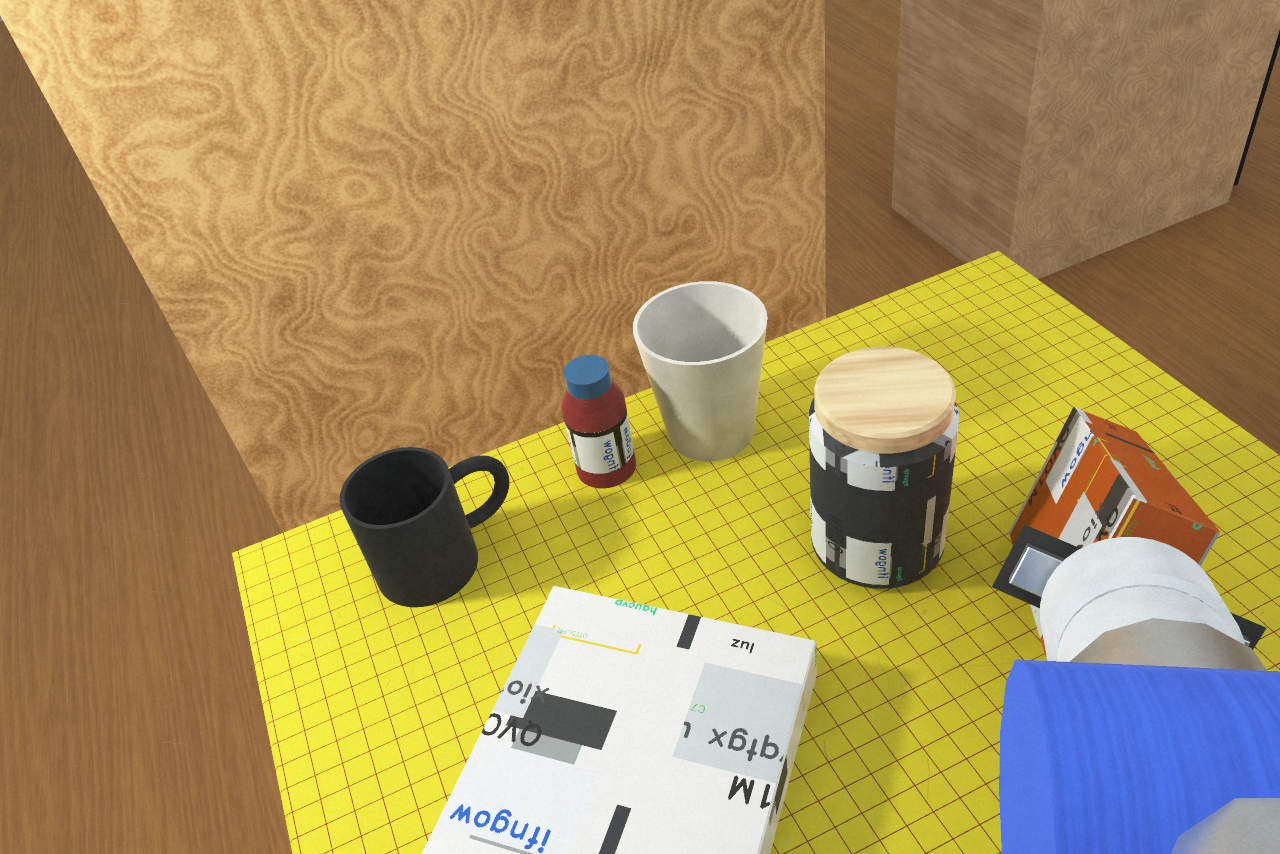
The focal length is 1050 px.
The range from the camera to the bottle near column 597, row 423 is 27 inches.
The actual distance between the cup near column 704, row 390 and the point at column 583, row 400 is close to 3 inches.
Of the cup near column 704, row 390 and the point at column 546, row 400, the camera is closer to the cup near column 704, row 390.
